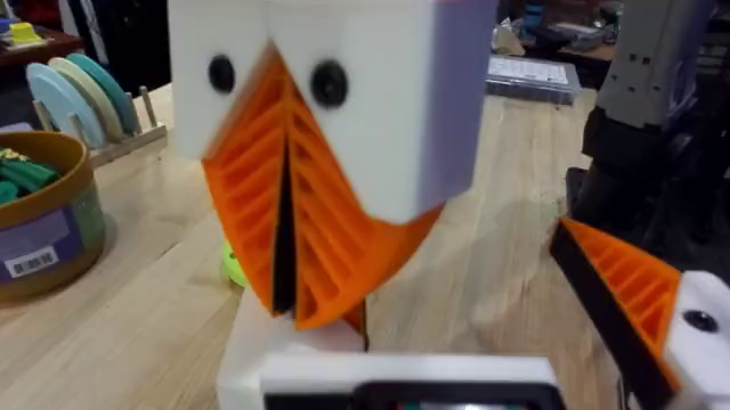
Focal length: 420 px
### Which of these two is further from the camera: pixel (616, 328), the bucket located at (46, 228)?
The bucket located at (46, 228) is deeper.

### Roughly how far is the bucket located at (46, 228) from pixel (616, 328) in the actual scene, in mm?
Around 388 millimeters.

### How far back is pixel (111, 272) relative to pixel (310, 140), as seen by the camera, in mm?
It's 260 millimeters deeper.

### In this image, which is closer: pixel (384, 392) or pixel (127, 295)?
It's pixel (384, 392).

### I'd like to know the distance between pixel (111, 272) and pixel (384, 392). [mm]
Roughly 372 millimeters.

